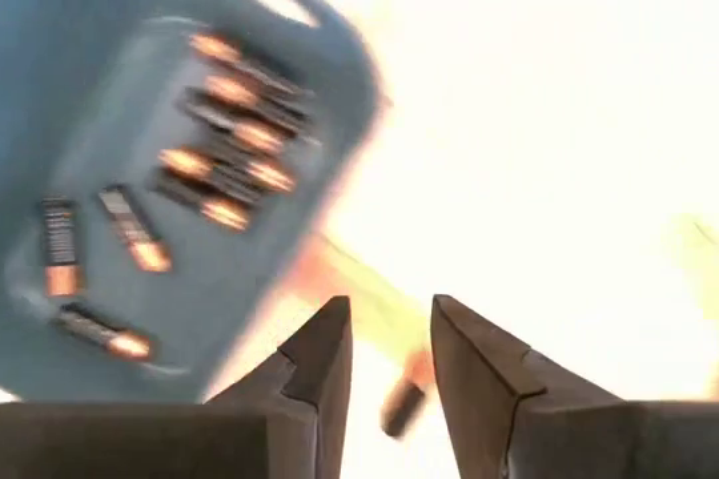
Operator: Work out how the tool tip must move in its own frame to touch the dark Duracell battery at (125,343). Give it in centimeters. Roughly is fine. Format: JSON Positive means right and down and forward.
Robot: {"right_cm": -12, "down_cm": 7, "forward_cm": 9}
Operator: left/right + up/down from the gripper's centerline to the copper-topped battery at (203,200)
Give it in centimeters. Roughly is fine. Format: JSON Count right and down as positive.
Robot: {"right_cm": -8, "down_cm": 0}
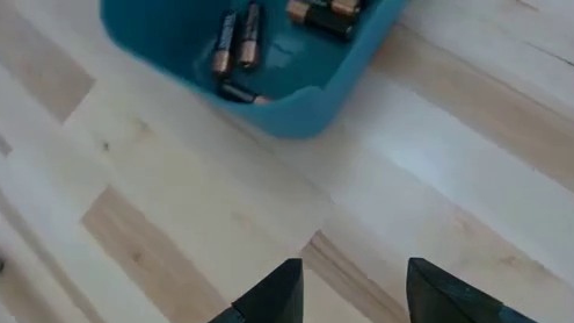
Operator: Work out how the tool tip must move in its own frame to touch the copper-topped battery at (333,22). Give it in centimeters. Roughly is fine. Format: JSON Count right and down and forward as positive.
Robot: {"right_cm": 0, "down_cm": -9, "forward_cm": 18}
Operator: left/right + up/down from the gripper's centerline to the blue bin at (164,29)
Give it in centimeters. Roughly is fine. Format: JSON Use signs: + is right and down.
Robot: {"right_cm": -12, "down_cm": -8}
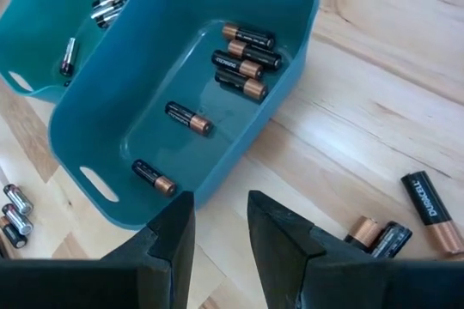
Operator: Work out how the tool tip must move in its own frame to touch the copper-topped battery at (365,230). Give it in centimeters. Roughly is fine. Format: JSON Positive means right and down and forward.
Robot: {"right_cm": 10, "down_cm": 5, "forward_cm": 6}
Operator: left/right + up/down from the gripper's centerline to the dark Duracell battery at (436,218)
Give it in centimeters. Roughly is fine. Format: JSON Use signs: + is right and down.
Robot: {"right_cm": 13, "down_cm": 4}
